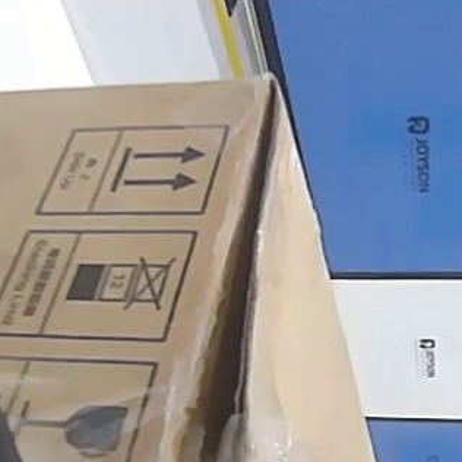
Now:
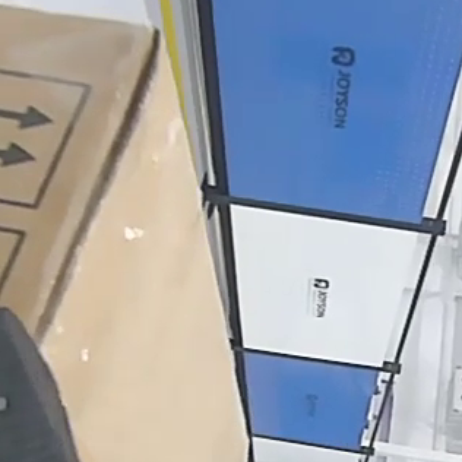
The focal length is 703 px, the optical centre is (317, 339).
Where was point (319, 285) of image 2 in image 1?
[425, 346]
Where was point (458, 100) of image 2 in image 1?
out of view
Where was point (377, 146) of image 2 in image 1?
out of view
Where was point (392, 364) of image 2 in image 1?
out of view
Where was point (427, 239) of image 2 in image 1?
out of view
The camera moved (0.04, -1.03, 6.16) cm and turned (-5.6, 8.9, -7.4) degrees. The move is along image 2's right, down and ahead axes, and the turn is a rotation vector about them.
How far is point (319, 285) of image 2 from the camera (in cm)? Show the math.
Same point in image 1: (425, 346)
Lens distortion: small
Without the rotation = (425, 346) rotated by (5.6, -8.9, 7.4) degrees = (318, 284)
Parallax in x = 318 − 319 = -1 px, too small to triangulate
Depth by eye ≈ 383.1 cm
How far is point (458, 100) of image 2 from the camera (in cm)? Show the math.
Same point in image 1: out of view, so can't triangulate
Depth by eye ≈ 269.5 cm
